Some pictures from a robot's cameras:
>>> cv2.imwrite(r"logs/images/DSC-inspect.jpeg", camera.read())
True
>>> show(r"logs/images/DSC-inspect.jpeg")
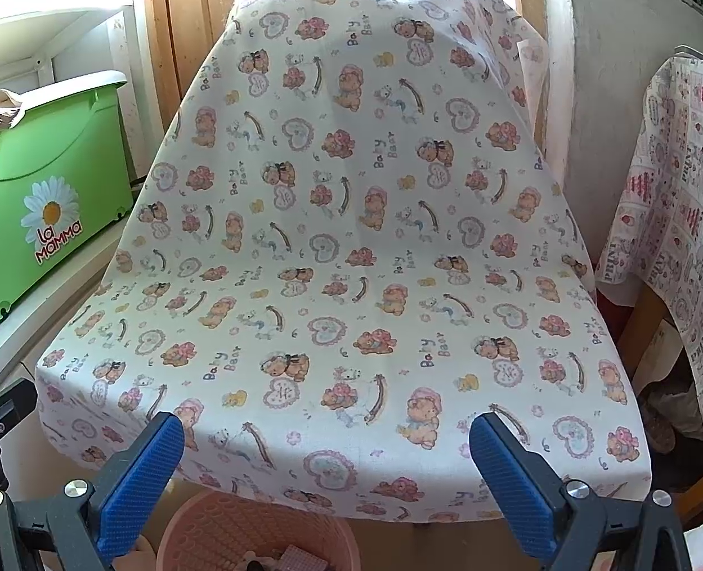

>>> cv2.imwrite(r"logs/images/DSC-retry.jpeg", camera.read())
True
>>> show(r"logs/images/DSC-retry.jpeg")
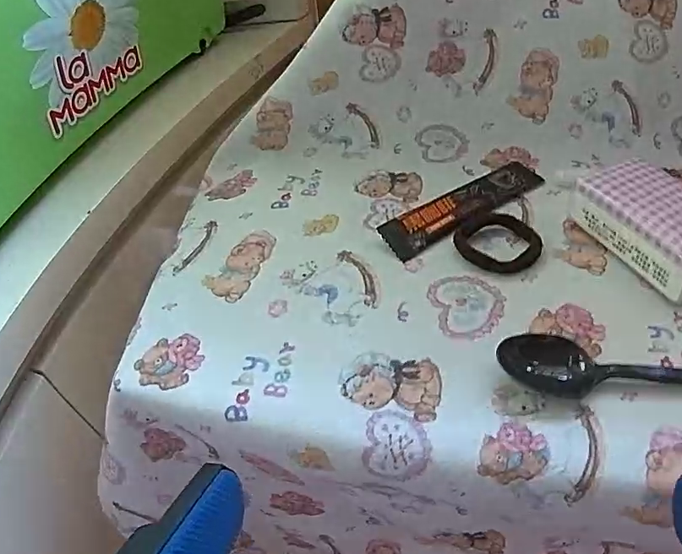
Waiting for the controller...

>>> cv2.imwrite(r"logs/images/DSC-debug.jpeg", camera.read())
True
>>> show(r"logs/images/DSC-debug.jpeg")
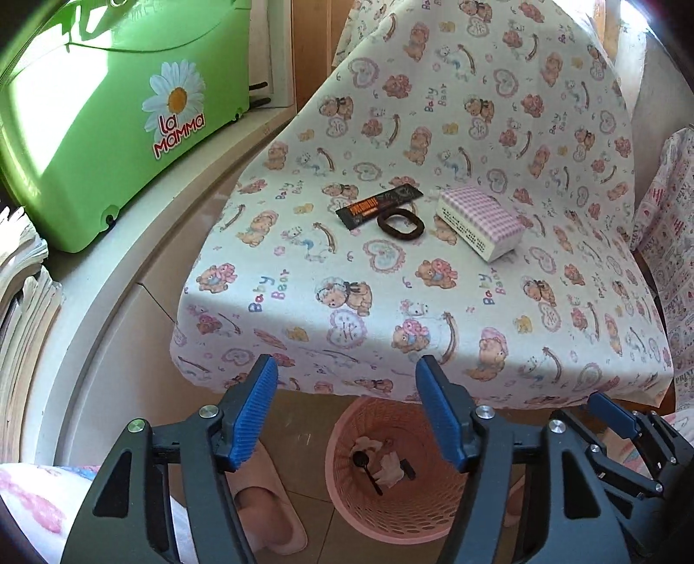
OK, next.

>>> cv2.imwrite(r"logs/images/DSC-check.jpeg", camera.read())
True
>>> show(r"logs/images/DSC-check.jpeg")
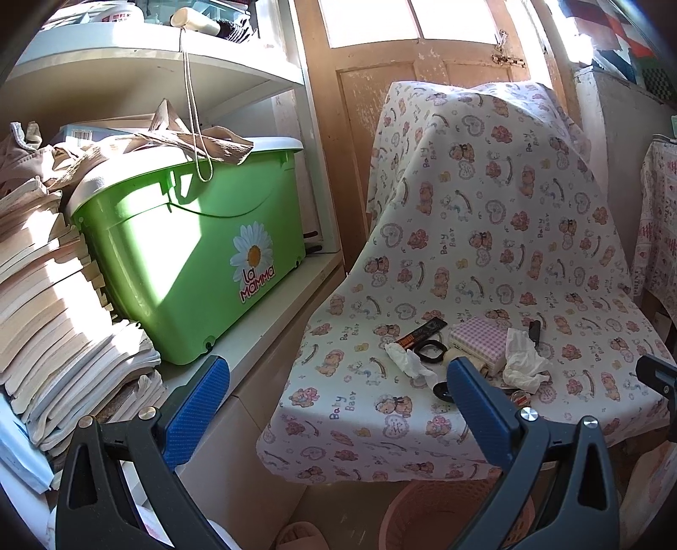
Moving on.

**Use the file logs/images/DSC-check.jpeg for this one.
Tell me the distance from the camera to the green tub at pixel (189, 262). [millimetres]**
283

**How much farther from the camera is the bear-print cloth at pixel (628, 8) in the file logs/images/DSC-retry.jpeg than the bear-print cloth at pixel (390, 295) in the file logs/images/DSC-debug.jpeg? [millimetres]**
62

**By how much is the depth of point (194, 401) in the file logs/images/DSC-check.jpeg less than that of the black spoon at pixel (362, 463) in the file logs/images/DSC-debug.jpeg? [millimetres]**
355

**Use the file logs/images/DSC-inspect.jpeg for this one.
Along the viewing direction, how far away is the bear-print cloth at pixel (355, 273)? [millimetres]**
357

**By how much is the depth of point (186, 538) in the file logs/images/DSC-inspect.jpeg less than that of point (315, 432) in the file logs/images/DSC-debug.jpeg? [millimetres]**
173

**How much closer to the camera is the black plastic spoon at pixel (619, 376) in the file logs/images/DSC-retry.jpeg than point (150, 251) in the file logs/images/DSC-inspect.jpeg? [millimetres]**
226

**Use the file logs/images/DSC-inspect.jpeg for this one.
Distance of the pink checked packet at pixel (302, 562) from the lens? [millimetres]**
410

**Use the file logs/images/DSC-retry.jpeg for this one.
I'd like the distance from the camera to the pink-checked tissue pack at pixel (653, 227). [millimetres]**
191

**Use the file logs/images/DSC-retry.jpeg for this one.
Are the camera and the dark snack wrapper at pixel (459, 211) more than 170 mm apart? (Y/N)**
Y

